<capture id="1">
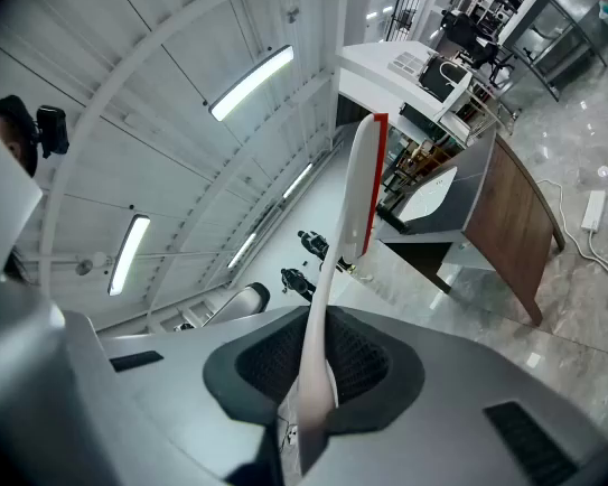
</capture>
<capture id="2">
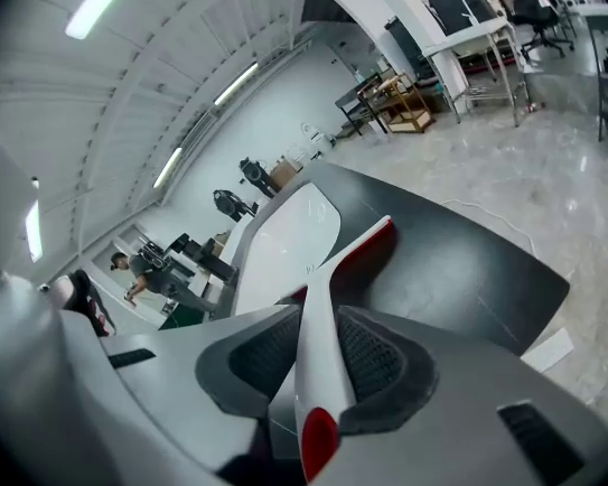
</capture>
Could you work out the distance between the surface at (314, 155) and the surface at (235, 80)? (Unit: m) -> approx. 2.7 meters
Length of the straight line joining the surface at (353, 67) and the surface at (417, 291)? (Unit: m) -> approx. 5.8 meters
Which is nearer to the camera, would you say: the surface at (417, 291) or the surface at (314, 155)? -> the surface at (417, 291)
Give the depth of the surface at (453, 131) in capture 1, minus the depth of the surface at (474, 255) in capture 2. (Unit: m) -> 1.4 meters
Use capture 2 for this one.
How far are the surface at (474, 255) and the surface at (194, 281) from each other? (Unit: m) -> approx. 5.1 meters
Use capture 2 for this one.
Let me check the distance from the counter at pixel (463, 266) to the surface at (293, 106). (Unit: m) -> approx. 5.1 meters
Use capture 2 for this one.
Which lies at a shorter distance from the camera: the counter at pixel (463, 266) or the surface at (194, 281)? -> the counter at pixel (463, 266)
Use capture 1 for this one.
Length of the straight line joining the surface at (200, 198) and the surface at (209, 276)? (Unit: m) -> approx. 2.6 meters
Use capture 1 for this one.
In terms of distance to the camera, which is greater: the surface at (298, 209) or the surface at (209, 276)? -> the surface at (298, 209)
